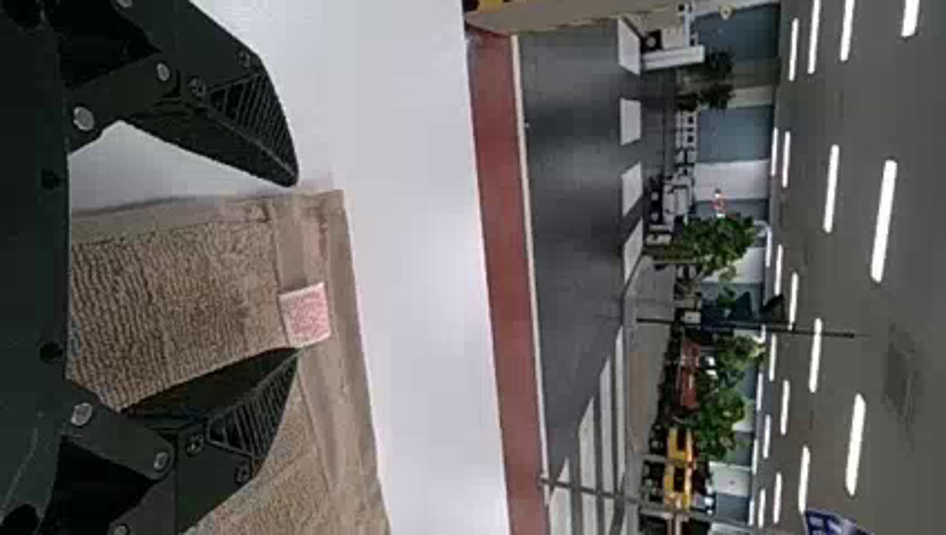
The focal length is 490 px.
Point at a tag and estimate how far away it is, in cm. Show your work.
Pixel: (304, 313)
Opposite edges: (301, 291), (314, 343)
Size in pixels = √((314 − 301)² + (343 − 291)²) = 54 px
Actual size ≈ 2.5 cm
Depth = focal length × actual size / size in pixels = 490 × 2.5 / 54 = 22.7 cm
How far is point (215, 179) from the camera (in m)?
0.196
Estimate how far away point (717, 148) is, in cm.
1297.8
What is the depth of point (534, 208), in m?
3.069
